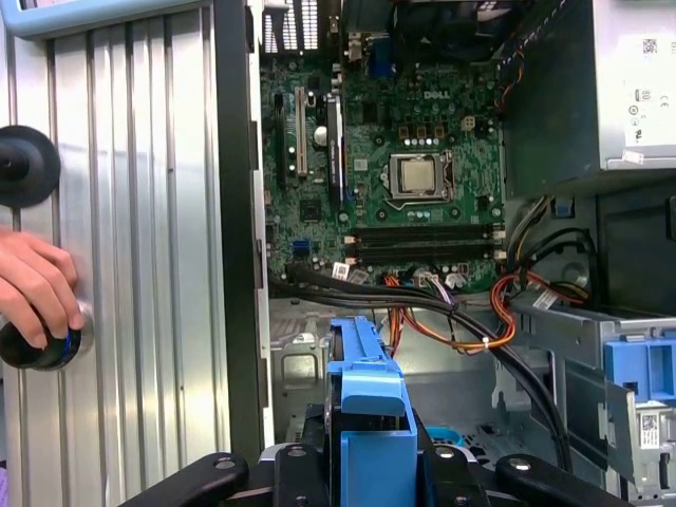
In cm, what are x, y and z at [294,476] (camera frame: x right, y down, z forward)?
(-1.0, 5.1, 9.6)

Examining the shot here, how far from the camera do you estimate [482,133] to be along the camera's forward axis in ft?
1.40

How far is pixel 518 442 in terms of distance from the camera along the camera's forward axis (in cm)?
40.9

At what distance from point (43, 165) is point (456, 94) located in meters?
0.42

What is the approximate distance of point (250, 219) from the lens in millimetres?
261

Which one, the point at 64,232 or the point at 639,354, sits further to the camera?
the point at 64,232

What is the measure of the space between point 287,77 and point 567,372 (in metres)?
0.37

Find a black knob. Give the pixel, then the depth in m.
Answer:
(42, 357), 0.376 m

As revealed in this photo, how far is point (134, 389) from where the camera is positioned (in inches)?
16.80

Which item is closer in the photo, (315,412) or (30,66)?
(315,412)

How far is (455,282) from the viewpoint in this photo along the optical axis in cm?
41.6

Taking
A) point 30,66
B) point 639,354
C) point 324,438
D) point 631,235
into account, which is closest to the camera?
point 324,438

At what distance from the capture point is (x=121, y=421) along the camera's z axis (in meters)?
0.43

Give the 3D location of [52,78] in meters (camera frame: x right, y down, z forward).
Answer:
(-0.295, -0.186, 0.426)

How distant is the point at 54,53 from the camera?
0.42 metres

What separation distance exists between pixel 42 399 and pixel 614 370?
510mm

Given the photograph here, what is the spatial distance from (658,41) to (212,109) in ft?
1.25

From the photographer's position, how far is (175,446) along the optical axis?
0.43 metres
